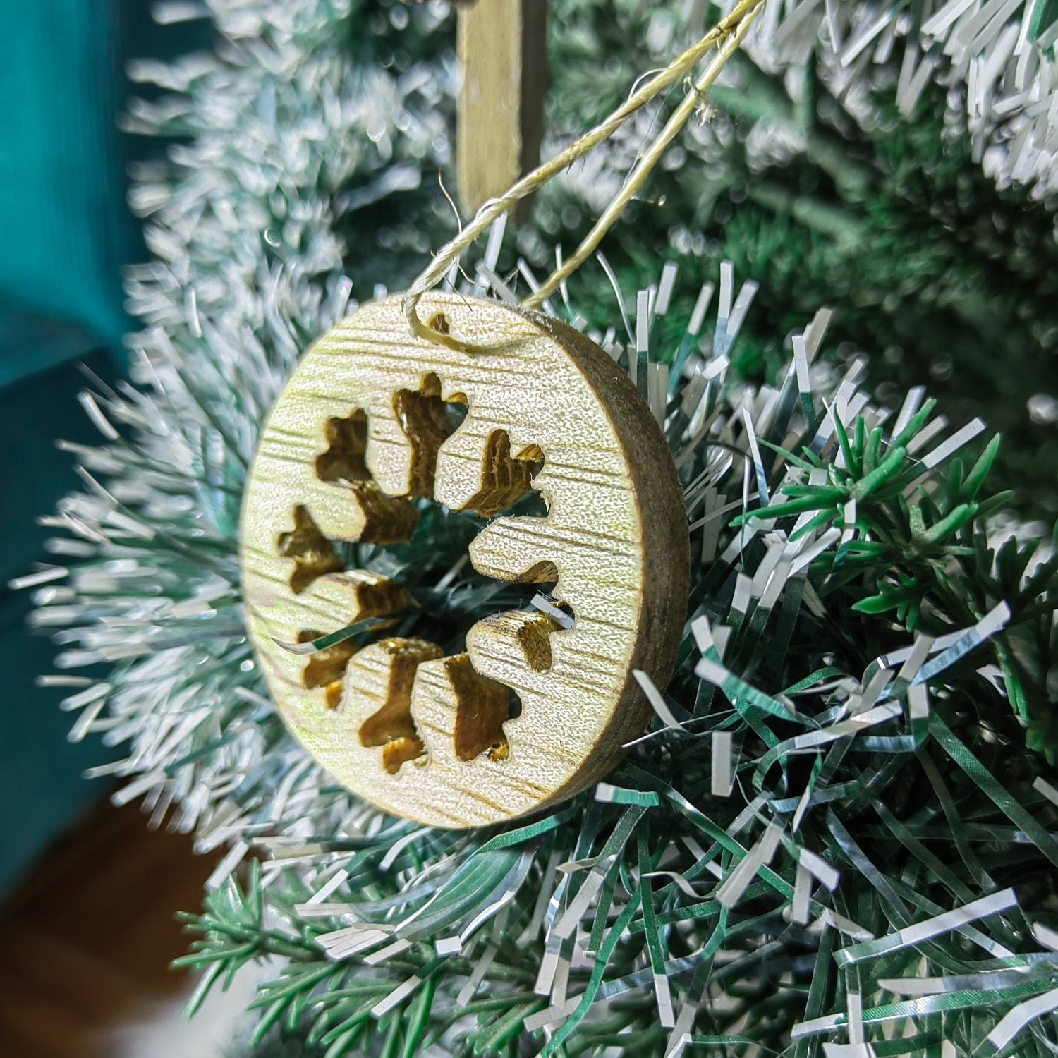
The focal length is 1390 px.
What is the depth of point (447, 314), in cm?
16.6
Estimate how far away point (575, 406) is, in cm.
15.6
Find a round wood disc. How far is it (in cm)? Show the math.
Position in the image: (482, 467)
Edge pixels: (448, 293), (482, 822)
Apparent size = sqrt((482 - 448)**2 + (822 - 293)**2) = 530 px
Actual size ~ 6.4 cm
Distance = focal length * actual size / apparent size = 1390 * 6.4 / 530 = 16.8 cm
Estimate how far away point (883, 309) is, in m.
0.205
